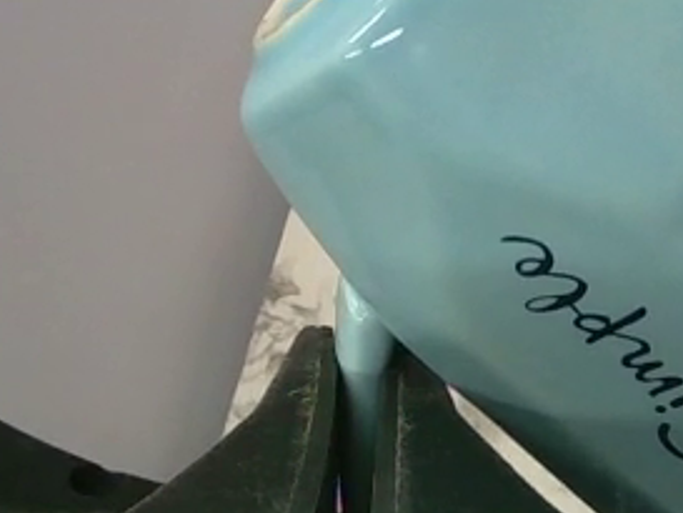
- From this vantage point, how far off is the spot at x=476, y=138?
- around 8.9 cm
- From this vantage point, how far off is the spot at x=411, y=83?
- around 8.9 cm
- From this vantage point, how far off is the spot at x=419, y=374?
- around 12.1 cm
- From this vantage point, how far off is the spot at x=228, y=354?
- around 75.6 cm
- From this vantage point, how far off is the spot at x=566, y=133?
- around 8.7 cm
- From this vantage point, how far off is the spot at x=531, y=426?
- around 10.9 cm
